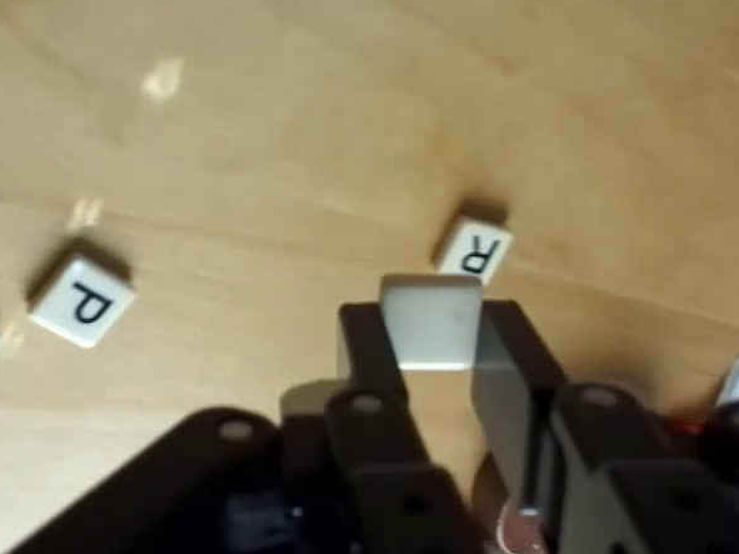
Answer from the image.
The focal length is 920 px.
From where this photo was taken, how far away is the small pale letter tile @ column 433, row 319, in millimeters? 169 mm.
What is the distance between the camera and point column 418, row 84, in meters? 0.22 m.
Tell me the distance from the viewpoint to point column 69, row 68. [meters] 0.18 m.
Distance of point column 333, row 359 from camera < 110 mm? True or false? False.
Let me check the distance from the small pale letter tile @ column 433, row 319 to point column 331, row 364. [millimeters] 91 mm.
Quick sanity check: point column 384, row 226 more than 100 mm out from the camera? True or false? True.
